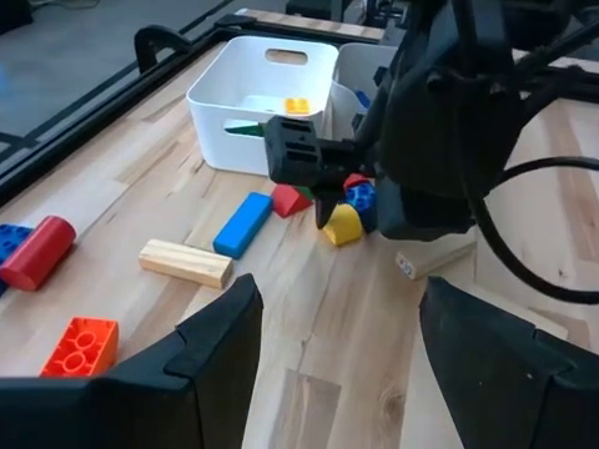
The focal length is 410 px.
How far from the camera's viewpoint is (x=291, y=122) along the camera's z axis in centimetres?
29.4

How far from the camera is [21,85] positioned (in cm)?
256.4

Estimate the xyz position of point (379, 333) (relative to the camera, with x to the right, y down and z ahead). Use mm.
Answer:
(62, 84, 310)

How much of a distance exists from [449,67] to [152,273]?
0.279 meters

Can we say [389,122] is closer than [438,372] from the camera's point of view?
No

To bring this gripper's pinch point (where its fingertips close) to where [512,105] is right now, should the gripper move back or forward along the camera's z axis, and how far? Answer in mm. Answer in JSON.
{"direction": "forward", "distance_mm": 56}

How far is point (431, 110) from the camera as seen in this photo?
175 mm

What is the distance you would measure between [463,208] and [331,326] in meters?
0.133

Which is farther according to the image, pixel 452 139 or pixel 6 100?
pixel 6 100

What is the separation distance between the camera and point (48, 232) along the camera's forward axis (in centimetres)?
33.8

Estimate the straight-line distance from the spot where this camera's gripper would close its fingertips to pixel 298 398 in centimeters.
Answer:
18.9

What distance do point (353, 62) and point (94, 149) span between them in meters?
0.346

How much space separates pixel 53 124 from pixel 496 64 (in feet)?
8.389

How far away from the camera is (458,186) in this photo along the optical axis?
195mm

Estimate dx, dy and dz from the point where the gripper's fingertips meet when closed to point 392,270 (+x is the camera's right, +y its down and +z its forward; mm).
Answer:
(71, 20, 248)

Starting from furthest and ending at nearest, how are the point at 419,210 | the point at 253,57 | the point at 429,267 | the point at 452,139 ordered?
the point at 253,57
the point at 429,267
the point at 419,210
the point at 452,139

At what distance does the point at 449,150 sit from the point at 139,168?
1.201 ft

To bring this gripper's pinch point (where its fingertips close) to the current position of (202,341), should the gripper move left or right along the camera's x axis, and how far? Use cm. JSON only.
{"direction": "left", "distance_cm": 2.7}

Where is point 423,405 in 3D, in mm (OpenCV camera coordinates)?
(84, 123, 270)

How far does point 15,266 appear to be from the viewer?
311mm

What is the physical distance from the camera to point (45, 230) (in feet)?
1.110

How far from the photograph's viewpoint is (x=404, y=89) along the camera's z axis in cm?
17.4

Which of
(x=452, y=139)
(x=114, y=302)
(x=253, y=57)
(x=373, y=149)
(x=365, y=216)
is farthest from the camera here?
(x=253, y=57)

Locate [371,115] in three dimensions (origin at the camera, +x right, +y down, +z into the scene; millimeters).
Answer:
(50, -77, 284)

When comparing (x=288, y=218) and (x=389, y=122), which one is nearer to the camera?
(x=389, y=122)

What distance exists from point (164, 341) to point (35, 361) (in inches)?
11.04

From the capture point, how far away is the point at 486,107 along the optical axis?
0.553ft
